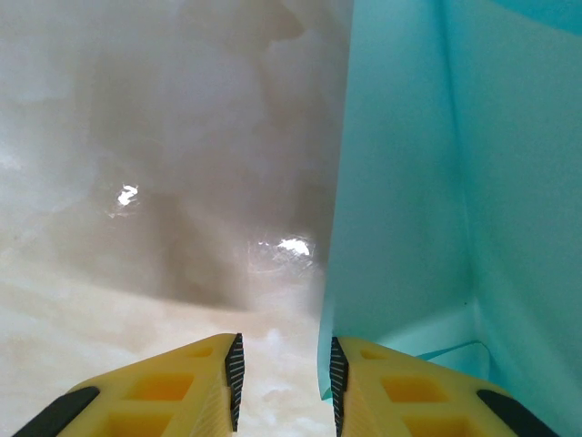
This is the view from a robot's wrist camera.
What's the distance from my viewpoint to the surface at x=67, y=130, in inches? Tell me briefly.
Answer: Along the camera's viewing axis, the surface at x=67, y=130 is 3.1 in out.
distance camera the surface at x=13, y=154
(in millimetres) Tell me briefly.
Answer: The distance from the camera to the surface at x=13, y=154 is 81 mm.
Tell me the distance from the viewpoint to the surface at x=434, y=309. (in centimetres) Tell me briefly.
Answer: The distance from the camera to the surface at x=434, y=309 is 10.6 cm.
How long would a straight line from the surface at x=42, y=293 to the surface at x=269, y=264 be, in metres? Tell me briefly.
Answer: The straight-line distance between the surface at x=42, y=293 and the surface at x=269, y=264 is 0.065 m.
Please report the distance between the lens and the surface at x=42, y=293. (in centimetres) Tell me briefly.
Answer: From the lens, the surface at x=42, y=293 is about 10.0 cm away.
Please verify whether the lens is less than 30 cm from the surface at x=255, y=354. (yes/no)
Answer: yes
